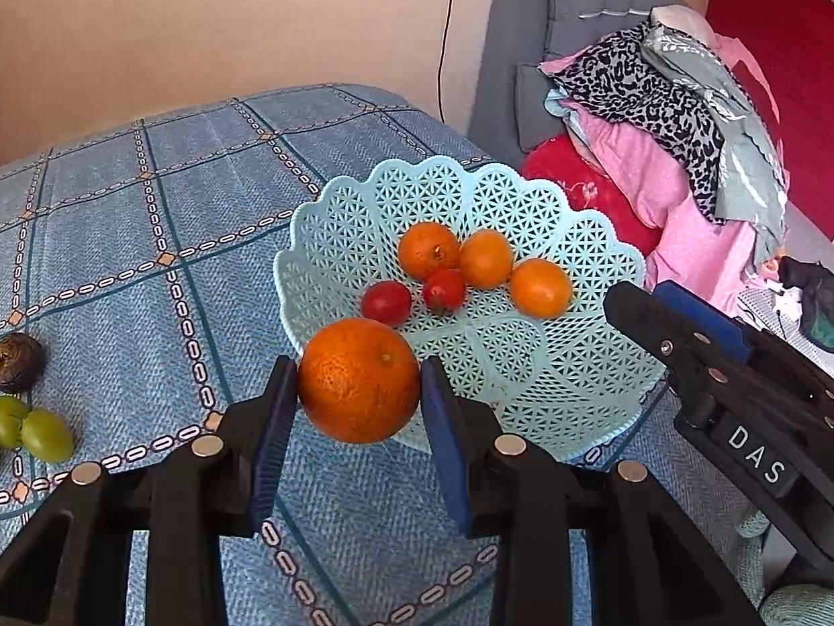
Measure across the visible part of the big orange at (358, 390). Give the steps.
Actual span ≈ 3.6 cm
Edge pixels: (358, 318), (358, 443)
Span in the image = 443 - 318 = 125 px
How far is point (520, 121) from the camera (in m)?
1.343
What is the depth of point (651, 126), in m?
0.931
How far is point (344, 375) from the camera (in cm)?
10.8
